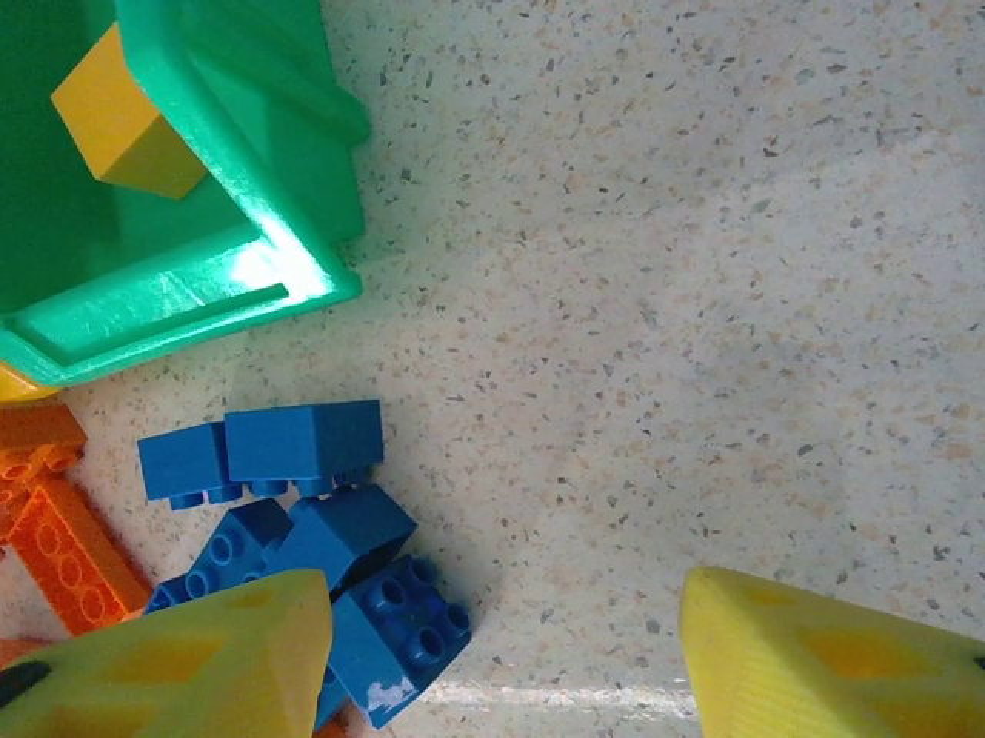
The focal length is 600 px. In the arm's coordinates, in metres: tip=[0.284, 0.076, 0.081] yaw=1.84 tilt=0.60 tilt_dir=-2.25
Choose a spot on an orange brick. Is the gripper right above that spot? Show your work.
Orange brick: pixel (42, 438)
Spot straight below the gripper: (602, 508)
Gap right in the picture ≈ -0.206 m
Gap up in the picture ≈ 0.014 m
Picture right, in the arm's axes = (cos(yaw), sin(yaw)) = (cos(1.84), sin(1.84)) = (-0.266, 0.964)
Picture up, in the arm's axes = (-sin(yaw), cos(yaw)) = (-0.964, -0.266)
Move = gap right × picture right + gap up × picture up = -0.206 × (-0.266, 0.964) + 0.014 × (-0.964, -0.266) = (0.041, -0.202) m
Goal = tip + move = (0.284, 0.076) + (0.041, -0.202) = (0.325, -0.126) m
Distance to move = √(0.041² + (-0.202)²) = 0.206 m
Lined up (within 0.02 m)? 0.206 ≥ 0.02, so no
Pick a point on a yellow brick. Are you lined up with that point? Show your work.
Yellow brick: pixel (128, 145)
Spot straight below the gripper: (602, 508)
Gap right in the picture ≈ -0.130 m
Gap up in the picture ≈ 0.103 m
Picture right, in the arm's axes = (cos(yaw), sin(yaw)) = (cos(1.84), sin(1.84)) = (-0.266, 0.964)
Picture up, in the arm's axes = (-sin(yaw), cos(yaw)) = (-0.964, -0.266)
Move = gap right × picture right + gap up × picture up = -0.130 × (-0.266, 0.964) + 0.103 × (-0.964, -0.266) = (-0.065, -0.153) m
Goal = tip + move = (0.284, 0.076) + (-0.065, -0.153) = (0.219, -0.077) m
Distance to move = √((-0.065)² + (-0.153)²) = 0.166 m
Lined up (within 0.02 m)? 0.166 ≥ 0.02, so no
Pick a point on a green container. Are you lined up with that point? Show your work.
Green container: pixel (117, 277)
Spot straight below the gripper: (602, 508)
Gap right in the picture ≈ -0.121 m
Gap up in the picture ≈ 0.062 m
Picture right, in the arm's axes = (cos(yaw), sin(yaw)) = (cos(1.84), sin(1.84)) = (-0.266, 0.964)
Picture up, in the arm's axes = (-sin(yaw), cos(yaw)) = (-0.964, -0.266)
Move = gap right × picture right + gap up × picture up = -0.121 × (-0.266, 0.964) + 0.062 × (-0.964, -0.266) = (-0.028, -0.133) m
Goal = tip + move = (0.284, 0.076) + (-0.028, -0.133) = (0.256, -0.057) m
Distance to move = √((-0.028)² + (-0.133)²) = 0.136 m
Lined up (within 0.02 m)? 0.136 ≥ 0.02, so no
